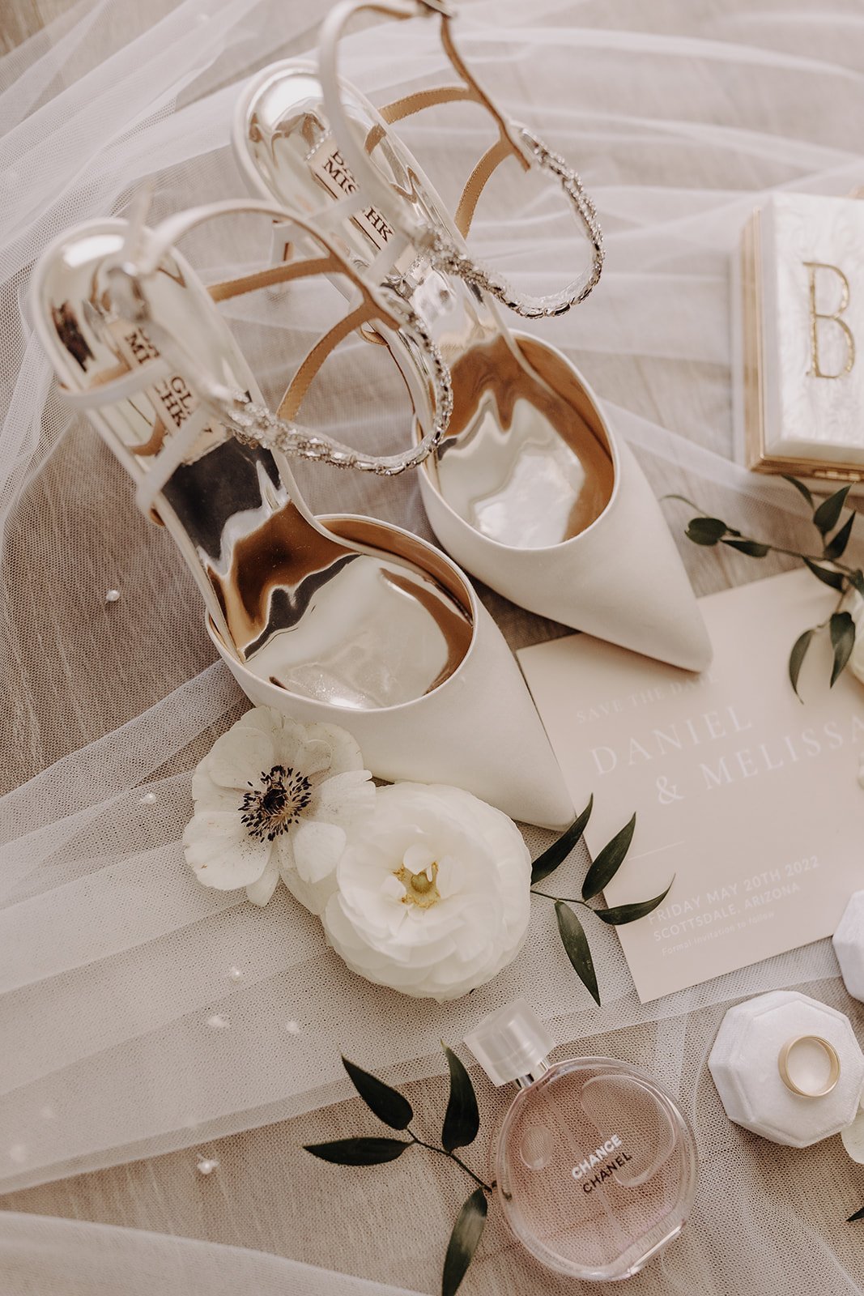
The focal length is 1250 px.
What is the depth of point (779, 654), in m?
0.482
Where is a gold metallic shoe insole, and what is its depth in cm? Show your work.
Location: (250, 509)
Edge pixels: (56, 257), (410, 700)
Span in the image = √((410 − 56)² + (700 − 257)²) = 567 px
Real span ≈ 19.4 cm
Distance from the camera = focal length × real span / span in the image = 1250 × 19.4 / 567 = 42.8 cm
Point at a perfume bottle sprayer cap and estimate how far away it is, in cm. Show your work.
Location: (511, 1043)
Edge pixels: (479, 1063), (542, 1024)
Span in the image = √((542 − 479)² + (1063 − 1024)²) = 74 px
Real span ≈ 2.3 cm
Distance from the camera = focal length × real span / span in the image = 1250 × 2.3 / 74 = 38.9 cm
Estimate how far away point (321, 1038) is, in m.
0.428
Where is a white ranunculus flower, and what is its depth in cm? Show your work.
Location: (430, 892)
Edge pixels: (391, 985), (472, 796)
Span in the image = √((472 − 391)² + (985 − 796)²) = 206 px
Real span ≈ 6.6 cm
Distance from the camera = focal length × real span / span in the image = 1250 × 6.6 / 206 = 40.0 cm
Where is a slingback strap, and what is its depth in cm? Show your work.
Location: (240, 402)
Edge pixels: (112, 298), (447, 418)
Span in the image = √((447 − 112)² + (418 − 298)²) = 356 px
Real span ≈ 10.6 cm
Distance from the camera = focal length × real span / span in the image = 1250 × 10.6 / 356 = 37.2 cm
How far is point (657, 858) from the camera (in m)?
0.458
